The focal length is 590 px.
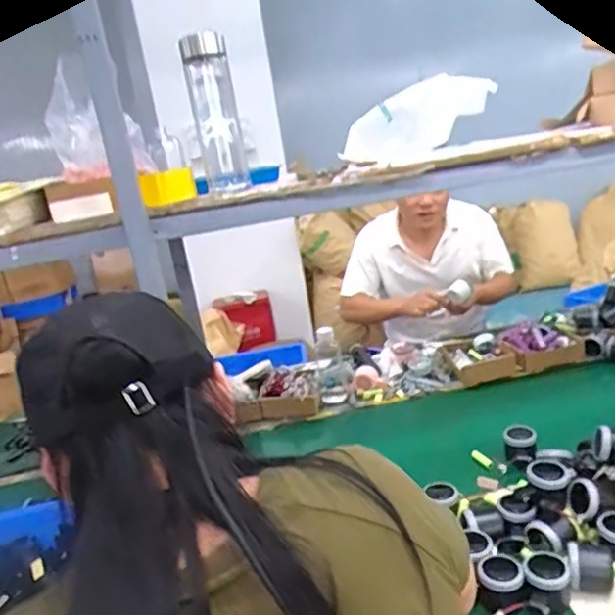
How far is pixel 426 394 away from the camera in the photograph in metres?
1.49

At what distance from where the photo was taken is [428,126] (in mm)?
1071

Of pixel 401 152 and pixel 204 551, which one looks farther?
pixel 401 152

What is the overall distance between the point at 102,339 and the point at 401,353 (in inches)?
49.90

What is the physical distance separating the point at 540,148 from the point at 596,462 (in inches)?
21.12

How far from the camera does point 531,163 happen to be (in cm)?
91.3

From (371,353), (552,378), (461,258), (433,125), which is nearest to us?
(433,125)

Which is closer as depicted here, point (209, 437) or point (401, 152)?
point (209, 437)

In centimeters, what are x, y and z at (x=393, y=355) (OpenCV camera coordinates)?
(24.3, 13.7, 167.2)

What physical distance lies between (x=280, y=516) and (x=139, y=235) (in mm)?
577

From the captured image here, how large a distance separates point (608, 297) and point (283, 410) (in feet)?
3.04

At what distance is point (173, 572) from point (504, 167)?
2.461 ft

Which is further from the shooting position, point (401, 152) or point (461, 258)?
point (461, 258)

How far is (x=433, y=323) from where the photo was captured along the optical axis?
1973mm

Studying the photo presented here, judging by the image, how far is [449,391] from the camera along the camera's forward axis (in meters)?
1.49

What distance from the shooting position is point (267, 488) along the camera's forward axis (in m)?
0.44

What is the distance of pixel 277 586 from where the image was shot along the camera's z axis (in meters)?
0.41

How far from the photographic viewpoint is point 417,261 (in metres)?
1.91

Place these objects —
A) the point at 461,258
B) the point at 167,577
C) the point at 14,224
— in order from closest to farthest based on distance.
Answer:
1. the point at 167,577
2. the point at 14,224
3. the point at 461,258

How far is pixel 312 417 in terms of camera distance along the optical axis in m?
1.43

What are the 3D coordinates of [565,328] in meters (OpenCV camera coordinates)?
(0.681, 0.056, 1.557)

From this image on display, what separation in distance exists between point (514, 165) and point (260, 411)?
0.84 meters

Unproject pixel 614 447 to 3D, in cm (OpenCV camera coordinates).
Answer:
(49.0, 22.3, 94.2)
